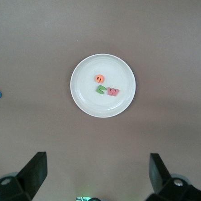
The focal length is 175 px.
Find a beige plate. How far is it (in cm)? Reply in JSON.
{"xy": [85, 102], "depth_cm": 56.1}
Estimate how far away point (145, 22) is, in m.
0.511
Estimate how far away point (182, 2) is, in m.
0.498
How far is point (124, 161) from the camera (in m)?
0.622
